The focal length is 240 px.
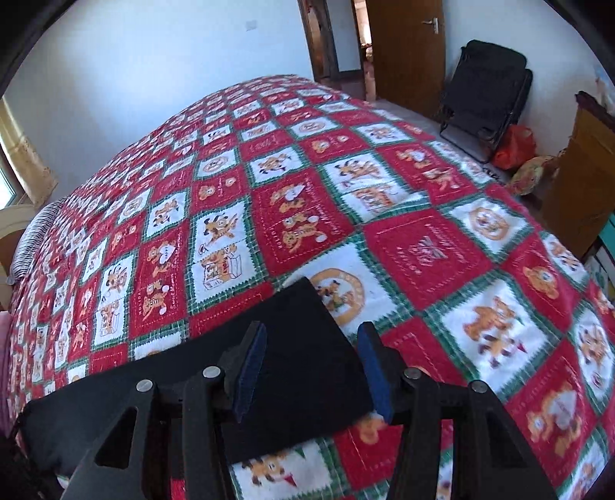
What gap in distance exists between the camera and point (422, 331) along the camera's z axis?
153 millimetres

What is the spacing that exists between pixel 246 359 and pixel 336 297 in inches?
4.55

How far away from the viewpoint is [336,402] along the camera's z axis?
0.456 feet

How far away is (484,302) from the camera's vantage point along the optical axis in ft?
0.488

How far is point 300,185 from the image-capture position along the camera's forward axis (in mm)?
291

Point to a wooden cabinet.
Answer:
(580, 185)

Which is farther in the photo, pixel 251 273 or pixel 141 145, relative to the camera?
pixel 141 145

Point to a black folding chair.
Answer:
(484, 92)

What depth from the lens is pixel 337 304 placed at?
0.186 m

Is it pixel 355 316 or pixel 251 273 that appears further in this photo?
pixel 251 273

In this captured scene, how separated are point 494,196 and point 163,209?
495 millimetres

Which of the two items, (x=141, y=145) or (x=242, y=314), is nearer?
(x=242, y=314)

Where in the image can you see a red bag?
(516,148)

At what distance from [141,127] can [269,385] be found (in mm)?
2277

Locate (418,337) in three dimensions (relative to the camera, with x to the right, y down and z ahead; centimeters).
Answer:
(7.8, 5.2, 15.1)

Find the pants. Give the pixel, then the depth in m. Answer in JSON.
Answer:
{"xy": [300, 331], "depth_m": 0.177}

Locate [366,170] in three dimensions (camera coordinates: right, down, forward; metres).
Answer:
(0.074, -0.122, 0.286)

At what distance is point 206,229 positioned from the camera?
0.284 metres

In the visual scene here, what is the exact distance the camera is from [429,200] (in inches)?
9.29

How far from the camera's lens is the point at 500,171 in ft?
3.553

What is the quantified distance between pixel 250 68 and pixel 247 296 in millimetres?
2111
